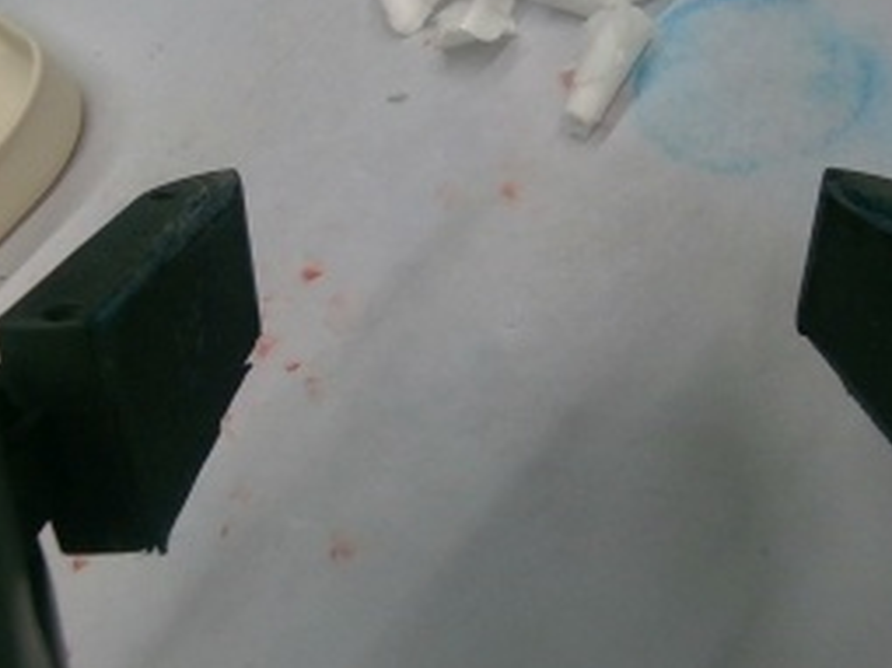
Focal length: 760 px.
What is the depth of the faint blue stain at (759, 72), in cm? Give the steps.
Actual size ≈ 4.4 cm
Edges: (634, 114), (856, 40)
Apparent size = √((856 - 634)² + (114 - 40)²) = 234 px
Depth = focal length · actual size / apparent size = 760 · 4.4 / 234 = 14.3 cm
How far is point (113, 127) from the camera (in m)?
0.210
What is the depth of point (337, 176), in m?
0.172
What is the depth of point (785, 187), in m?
0.135
